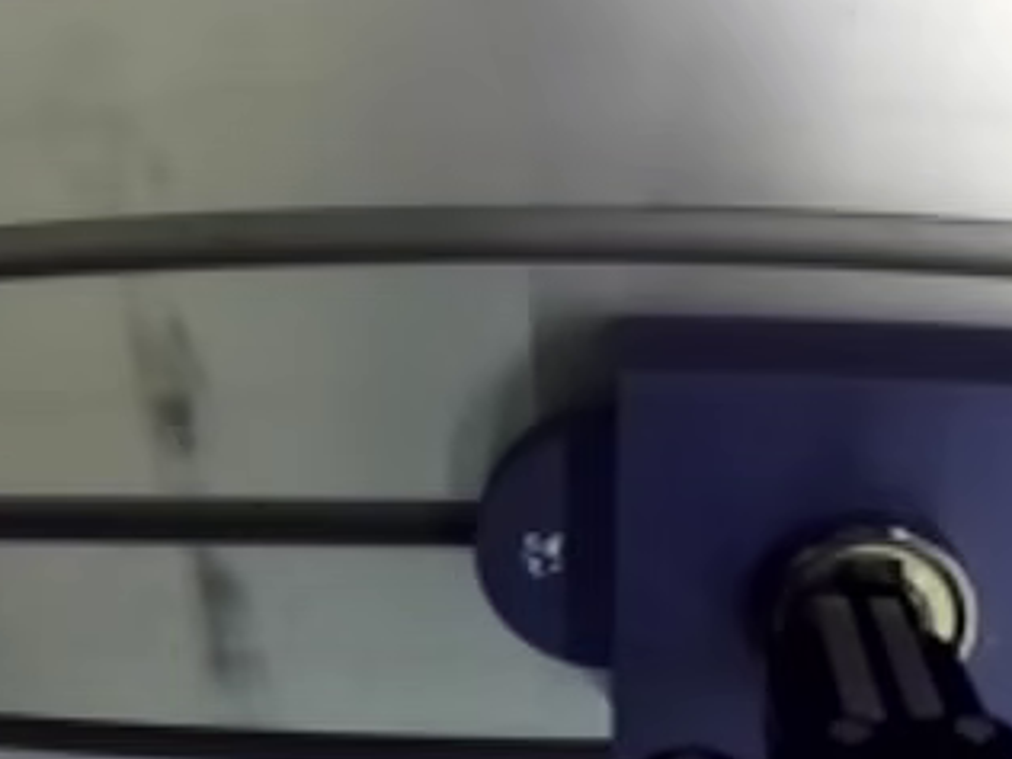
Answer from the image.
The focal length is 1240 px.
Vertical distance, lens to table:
0.180 m
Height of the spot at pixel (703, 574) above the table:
0.025 m
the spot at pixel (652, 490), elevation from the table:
0.024 m
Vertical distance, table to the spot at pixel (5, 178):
0.000 m
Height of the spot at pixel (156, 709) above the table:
0.000 m
